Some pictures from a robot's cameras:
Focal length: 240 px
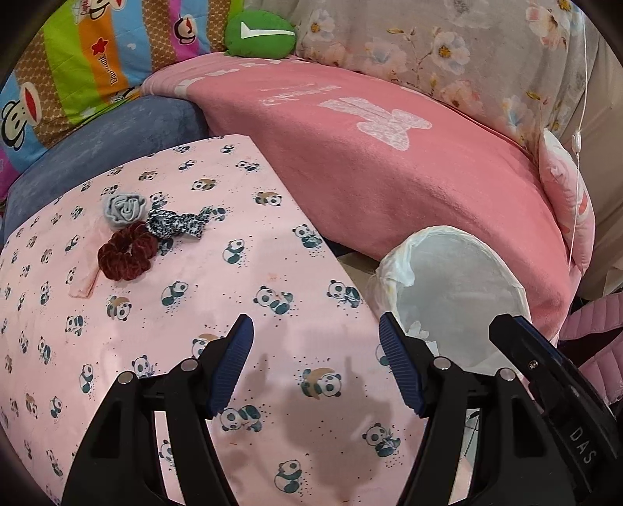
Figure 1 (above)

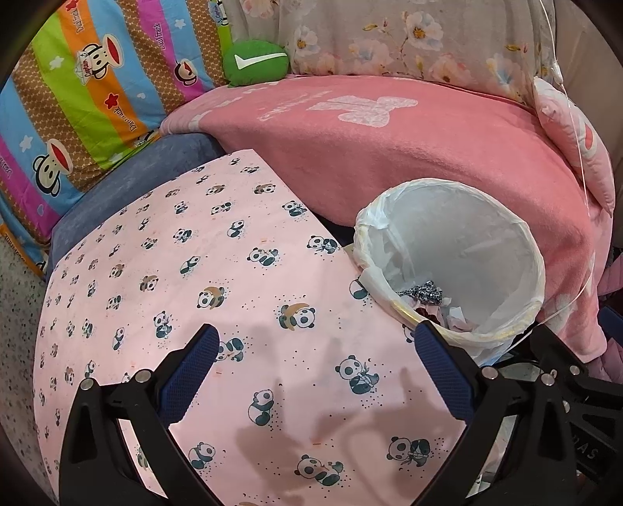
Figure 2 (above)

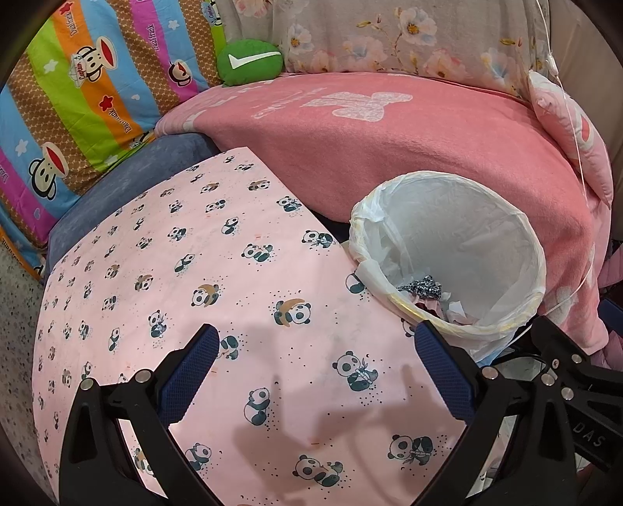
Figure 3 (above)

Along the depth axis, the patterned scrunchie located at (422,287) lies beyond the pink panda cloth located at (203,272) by 6.2 in.
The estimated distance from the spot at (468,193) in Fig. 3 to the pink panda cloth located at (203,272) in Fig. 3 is 14.9 in.
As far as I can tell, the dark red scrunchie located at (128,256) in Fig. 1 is 7.5 in from the camera.
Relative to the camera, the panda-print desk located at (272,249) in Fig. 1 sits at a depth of 10.1 in.
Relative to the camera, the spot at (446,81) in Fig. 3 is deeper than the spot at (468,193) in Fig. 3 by 14.3 in.
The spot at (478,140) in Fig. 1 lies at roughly 20.9 in from the camera.
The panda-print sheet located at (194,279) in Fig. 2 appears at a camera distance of 10.3 in.
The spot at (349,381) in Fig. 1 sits 7.3 in from the camera.
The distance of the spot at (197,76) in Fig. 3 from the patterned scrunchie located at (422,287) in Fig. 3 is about 50.9 in.
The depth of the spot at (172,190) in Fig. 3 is 16.0 in.
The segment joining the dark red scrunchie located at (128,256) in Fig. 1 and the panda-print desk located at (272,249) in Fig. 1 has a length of 6.3 in.
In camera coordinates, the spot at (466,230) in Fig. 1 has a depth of 13.4 in.
